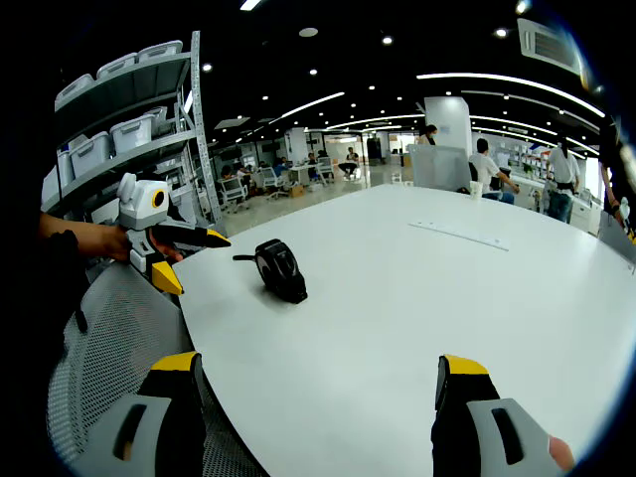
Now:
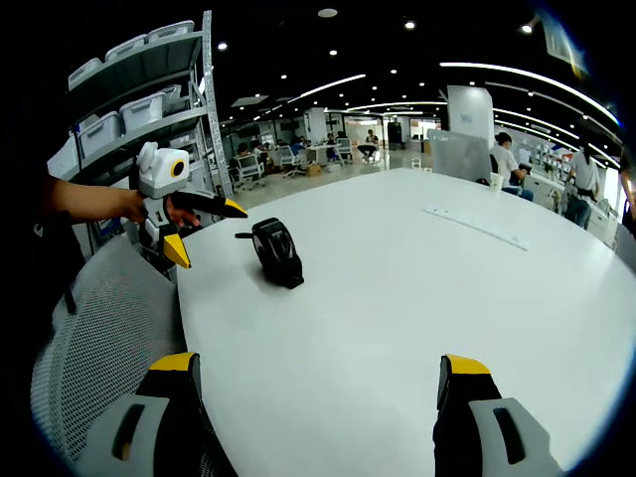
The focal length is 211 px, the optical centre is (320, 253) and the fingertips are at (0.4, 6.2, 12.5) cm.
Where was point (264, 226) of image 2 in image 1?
[268, 247]
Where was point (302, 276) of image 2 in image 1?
[306, 292]
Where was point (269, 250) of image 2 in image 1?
[275, 269]
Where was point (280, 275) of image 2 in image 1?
[285, 292]
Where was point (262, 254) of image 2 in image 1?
[267, 274]
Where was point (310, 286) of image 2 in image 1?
[314, 301]
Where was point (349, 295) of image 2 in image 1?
[351, 306]
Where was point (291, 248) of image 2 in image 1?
[295, 267]
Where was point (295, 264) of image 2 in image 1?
[299, 281]
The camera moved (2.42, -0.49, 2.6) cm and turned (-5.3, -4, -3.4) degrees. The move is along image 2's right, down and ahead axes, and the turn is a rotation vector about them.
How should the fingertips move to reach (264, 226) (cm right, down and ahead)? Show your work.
Match in image 1: (268, 247)
Lens distortion: small
Corrected for the turn = (268, 247) rotated by (5.3, 4, 3.4) degrees = (284, 225)
Parallax in x = 284 − 264 = 20 px
Pixels from centre = 284 − 320 = -36 px
Depth = (focal length × move right − pixels from centre × move ahead) / parallax = (211 × 2.42 − (-36) × 2.6) / 20 = (510.62 − (-93.6)) / 20 = 604.22 / 20 = 30.2 cm
Right of the camera ≈ -8.3 cm
Down from the camera ≈ -4.0 cm
Offset = (right, down, depth) − fingertips = (-8.3, -4.0, 30.2) − (0.4, 6.2, 12.5) = (-8.7, -10.2, 17.7) cm
Between the fingers? no
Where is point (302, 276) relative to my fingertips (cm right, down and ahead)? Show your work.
Match in image 1: (306, 292)
Lens distortion: small
Corrected for the turn = (306, 292) rotated by (5.3, 4, 3.4) degrees = (319, 272)
Parallax in x = 319 − 302 = 17 px
Pixels from centre = 319 − 320 = -1 px
Depth = (focal length × move right − pixels from centre × move ahead) / parallax = (211 × 2.42 − (-1) × 2.6) / 17 = (510.62 − (-2.6)) / 17 = 513.22 / 17 = 30.2 cm
Right of the camera = (x − centre x) × depth / focal length = (302 − 320) × 30.2 / 211 = -2.6 cm
Down from the camera = (y − centre y) × depth / focal length = (276 − 253) × 30.2 / 211 = 3.3 cm
Offset = (right, down, depth) − fingertips = (-2.6, 3.3, 30.2) − (0.4, 6.2, 12.5) = (-3.0, -2.9, 17.7) cm
Between the fingers? no
